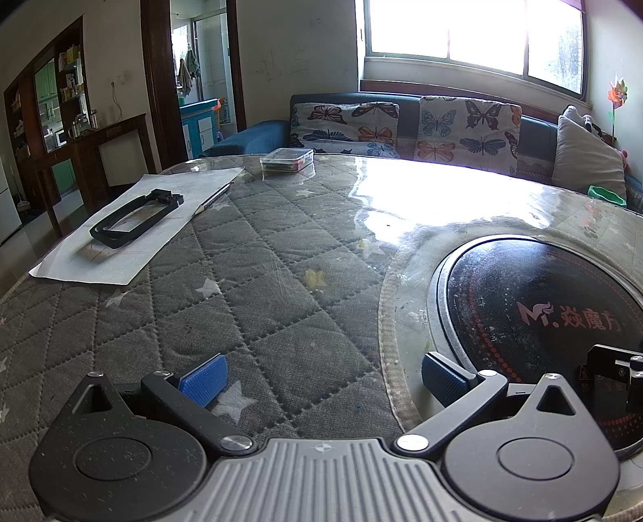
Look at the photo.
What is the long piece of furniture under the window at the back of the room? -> A blue sofa.
What's the distance from my viewpoint to the table seen at (282, 249)? [millimeters] Leave out the unit. -> 252
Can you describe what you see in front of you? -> I see a table with a grey quilted cover holding a black frame-like object on white paper, a small clear box and a round black cooktop, with a blue sofa under a window behind it and my gripper at the bottom.
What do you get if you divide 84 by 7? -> 84 divided by 7 is 12.
What is the Euclidean distance between the table seen at (282, 249) and the surface at (568, 147)? [millimeters] Leave out the unit. -> 1948
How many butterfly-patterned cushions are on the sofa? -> There are two butterfly-patterned cushions on the sofa.
Looking at this photo, what's the depth of the surface at (285, 369)? [millimeters] Leave out the unit. -> 153
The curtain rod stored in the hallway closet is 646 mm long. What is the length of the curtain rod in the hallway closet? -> The curtain rod is 646 mm long.
